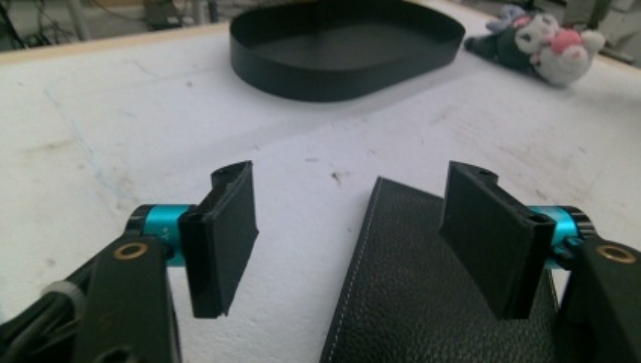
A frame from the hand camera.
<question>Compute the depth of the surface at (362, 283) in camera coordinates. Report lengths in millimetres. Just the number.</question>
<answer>153</answer>
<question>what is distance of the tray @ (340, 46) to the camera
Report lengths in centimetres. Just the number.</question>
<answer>37.7</answer>
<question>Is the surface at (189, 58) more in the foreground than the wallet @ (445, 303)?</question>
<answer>No</answer>
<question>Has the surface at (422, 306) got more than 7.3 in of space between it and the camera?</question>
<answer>No</answer>
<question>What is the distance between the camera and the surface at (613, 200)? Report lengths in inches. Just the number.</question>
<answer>9.2</answer>
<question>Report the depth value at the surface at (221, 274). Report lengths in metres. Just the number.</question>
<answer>0.079</answer>
